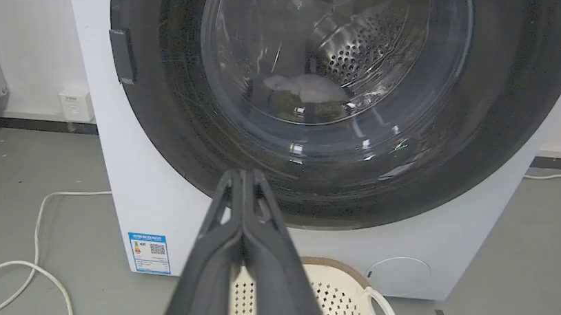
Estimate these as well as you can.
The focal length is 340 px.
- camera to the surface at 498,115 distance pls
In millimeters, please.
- 396 millimeters.
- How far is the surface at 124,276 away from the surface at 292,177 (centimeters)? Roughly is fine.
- That's roughly 45 centimeters.
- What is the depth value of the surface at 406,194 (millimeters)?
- It's about 458 millimeters away.
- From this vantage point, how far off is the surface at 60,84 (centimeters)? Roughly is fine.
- I'd estimate 102 centimeters.
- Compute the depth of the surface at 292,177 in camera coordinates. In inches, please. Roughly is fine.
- The depth is 18 inches.
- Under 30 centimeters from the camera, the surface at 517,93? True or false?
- false
